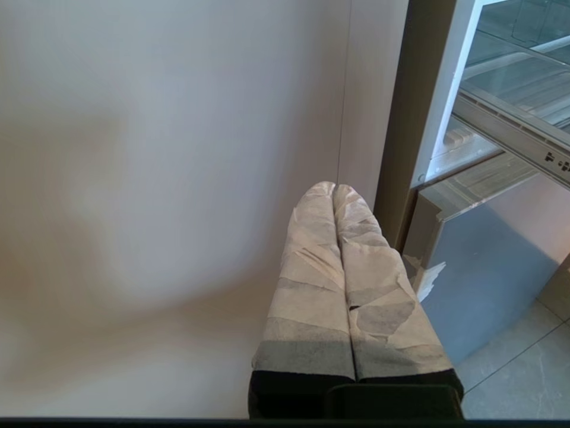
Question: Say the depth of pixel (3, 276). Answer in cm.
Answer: ~29.7 centimetres

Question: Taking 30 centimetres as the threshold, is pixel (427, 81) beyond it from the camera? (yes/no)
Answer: Yes

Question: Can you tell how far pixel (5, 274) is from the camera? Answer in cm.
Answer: ~29.7 centimetres

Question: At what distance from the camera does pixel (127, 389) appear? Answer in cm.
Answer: ~46.2 centimetres

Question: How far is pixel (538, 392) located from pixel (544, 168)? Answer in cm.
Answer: ~93.3 centimetres

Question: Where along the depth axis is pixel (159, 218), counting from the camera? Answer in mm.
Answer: ~340 millimetres

